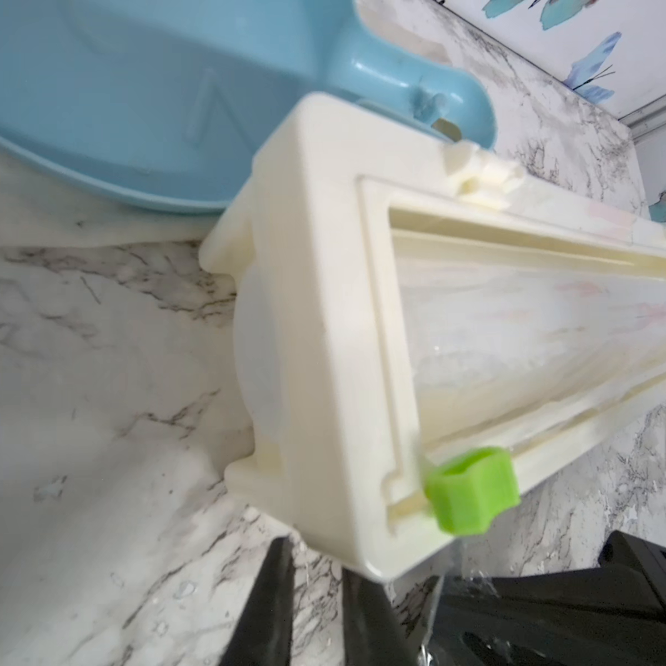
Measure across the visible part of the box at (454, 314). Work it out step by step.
True size ≈ 10.5 cm
Endpoints: (351, 569), (515, 167)
Size in the image = √((515 - 351)² + (569 - 167)²) = 434 px
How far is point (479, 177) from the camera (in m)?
0.098
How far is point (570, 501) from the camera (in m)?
0.272
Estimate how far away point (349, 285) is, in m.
0.073
